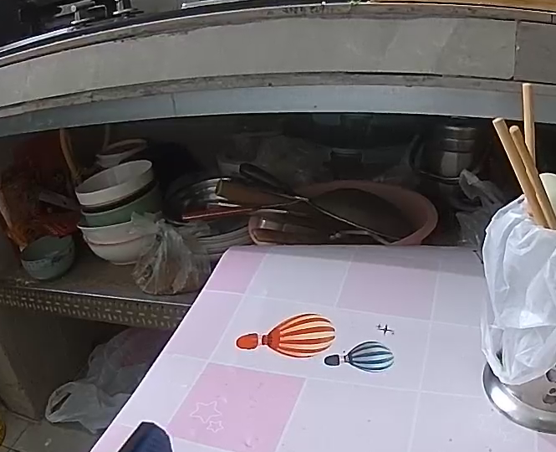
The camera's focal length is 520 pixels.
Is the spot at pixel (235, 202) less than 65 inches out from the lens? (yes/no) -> Yes
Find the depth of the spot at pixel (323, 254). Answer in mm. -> 605 millimetres
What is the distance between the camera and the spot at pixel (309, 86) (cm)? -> 52.9 centimetres
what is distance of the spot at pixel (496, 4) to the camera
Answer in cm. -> 40.5 centimetres
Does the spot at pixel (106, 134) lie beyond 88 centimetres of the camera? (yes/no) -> Yes
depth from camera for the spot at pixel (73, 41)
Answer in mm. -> 553 millimetres
